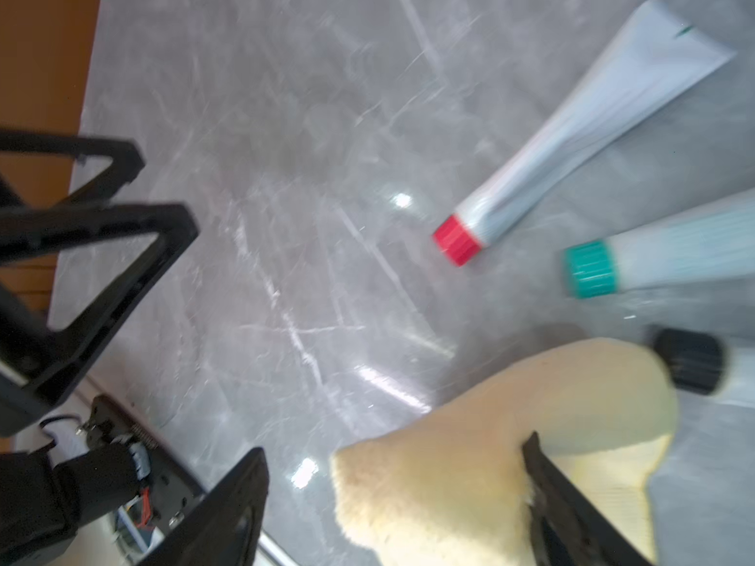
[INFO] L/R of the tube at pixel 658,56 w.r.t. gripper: Right
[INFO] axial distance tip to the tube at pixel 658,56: 147 millimetres
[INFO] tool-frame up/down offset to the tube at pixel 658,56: Up 110 millimetres
